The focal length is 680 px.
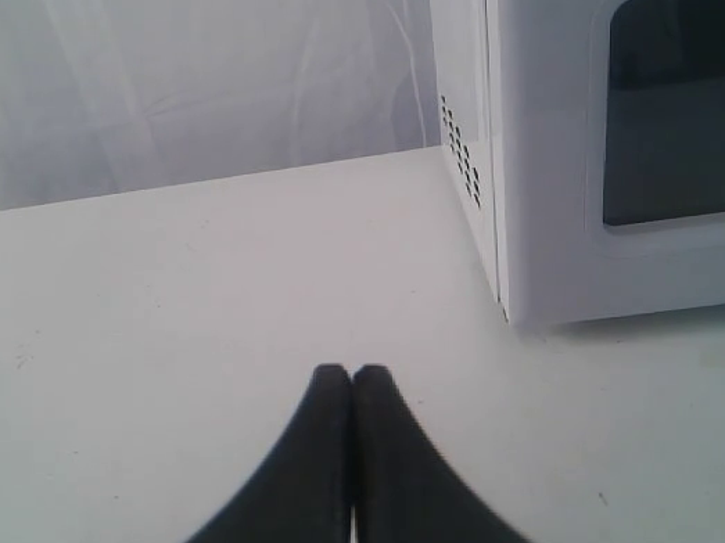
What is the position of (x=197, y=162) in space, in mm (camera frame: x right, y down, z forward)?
(-165, -109, 671)

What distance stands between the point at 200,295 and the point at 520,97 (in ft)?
0.910

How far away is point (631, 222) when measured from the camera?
1.078 feet

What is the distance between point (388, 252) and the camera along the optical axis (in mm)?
475

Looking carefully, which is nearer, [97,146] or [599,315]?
[599,315]

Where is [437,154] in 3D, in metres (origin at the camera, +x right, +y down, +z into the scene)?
(0.065, -0.101, 0.588)

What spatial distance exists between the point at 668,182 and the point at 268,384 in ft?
0.779

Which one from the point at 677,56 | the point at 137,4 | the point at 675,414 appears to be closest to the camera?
the point at 677,56

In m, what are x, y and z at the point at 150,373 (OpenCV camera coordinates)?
(-0.131, 0.063, 0.423)

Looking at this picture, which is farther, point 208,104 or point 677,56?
point 208,104

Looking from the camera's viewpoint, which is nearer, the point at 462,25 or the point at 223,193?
the point at 462,25

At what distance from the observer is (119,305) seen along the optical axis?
1.565ft

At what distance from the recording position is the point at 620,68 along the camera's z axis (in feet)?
0.933

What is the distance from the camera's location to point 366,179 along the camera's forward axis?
56.6 centimetres

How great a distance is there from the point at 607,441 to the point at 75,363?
0.321 metres

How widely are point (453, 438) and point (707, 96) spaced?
0.198 meters

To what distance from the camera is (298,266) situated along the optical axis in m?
0.478

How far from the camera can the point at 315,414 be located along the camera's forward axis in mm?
98

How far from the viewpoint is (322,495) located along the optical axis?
0.079 metres

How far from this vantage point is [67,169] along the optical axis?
2.218ft

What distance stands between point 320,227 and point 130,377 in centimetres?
17.2

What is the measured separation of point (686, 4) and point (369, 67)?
37.1 cm

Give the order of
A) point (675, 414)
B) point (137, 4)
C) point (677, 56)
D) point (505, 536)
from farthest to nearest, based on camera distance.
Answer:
point (137, 4) > point (675, 414) > point (677, 56) > point (505, 536)
